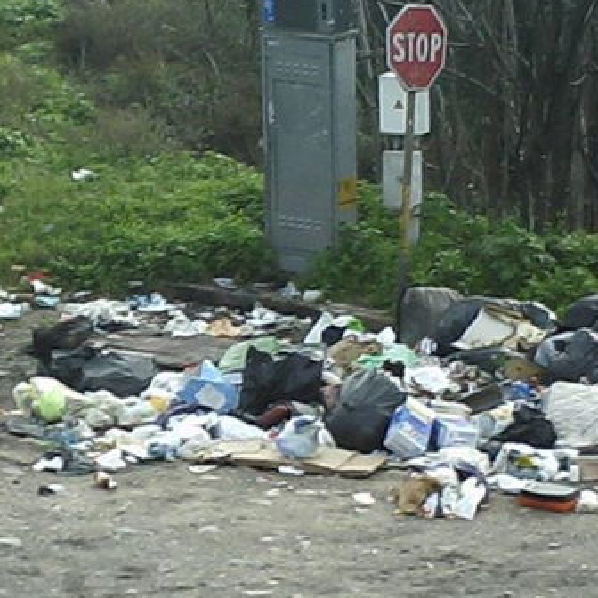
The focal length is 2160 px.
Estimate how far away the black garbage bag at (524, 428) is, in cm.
1207.8
